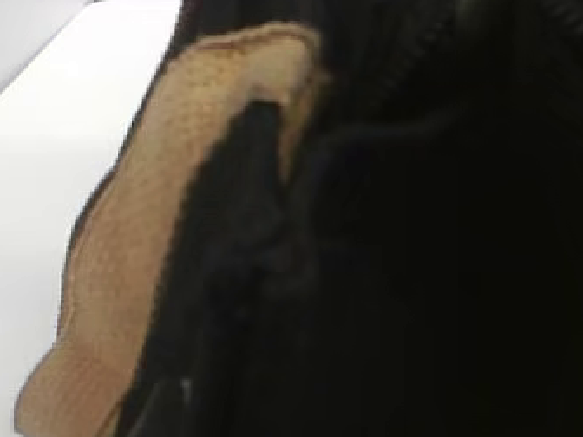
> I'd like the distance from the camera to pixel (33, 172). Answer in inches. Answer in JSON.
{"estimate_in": 13.8}
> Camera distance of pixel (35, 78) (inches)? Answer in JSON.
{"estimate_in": 16.7}
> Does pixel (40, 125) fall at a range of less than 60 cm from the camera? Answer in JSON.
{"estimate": true}
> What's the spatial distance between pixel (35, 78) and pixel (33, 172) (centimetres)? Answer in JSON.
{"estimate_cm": 9.1}
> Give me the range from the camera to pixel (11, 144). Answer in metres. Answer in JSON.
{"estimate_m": 0.369}
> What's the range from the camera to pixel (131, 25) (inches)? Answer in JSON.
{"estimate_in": 19.3}
